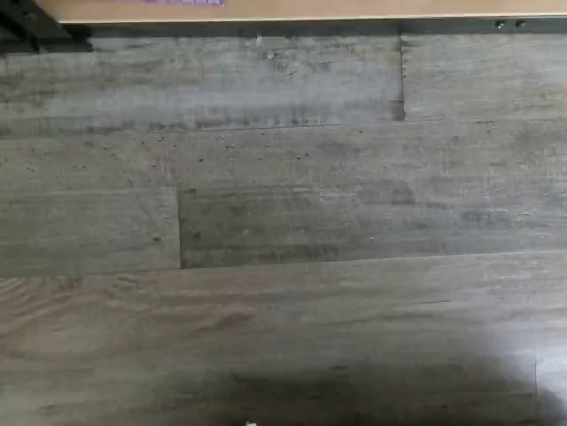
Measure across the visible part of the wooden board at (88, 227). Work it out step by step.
True span ≈ 8.2 cm
Edges: (88, 192), (89, 271)
Apparent span = sqrt((89 - 88)^2 + (271 - 192)^2) = 79 px
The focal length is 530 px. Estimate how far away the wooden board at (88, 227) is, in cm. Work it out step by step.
Distance = focal length * true span / apparent span = 530 * 8.2 / 79 = 55.0 cm
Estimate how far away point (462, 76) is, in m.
0.564
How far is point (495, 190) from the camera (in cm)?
56.3
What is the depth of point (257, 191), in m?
0.557
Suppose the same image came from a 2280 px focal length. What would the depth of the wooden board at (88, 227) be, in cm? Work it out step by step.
Distance = focal length * true span / apparent span = 2280 * 8.2 / 79 = 236.7 cm
